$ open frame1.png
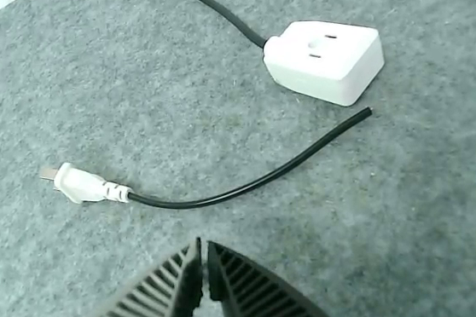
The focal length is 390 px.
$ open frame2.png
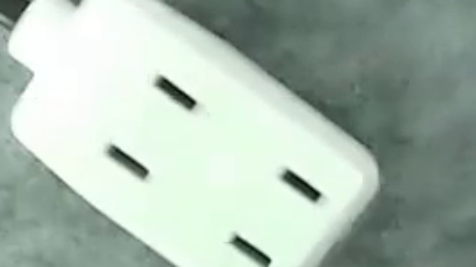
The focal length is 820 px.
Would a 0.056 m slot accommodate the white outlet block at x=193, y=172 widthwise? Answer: Yes.
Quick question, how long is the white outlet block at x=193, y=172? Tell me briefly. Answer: Physically, the white outlet block at x=193, y=172 is about 0.051 m in length.
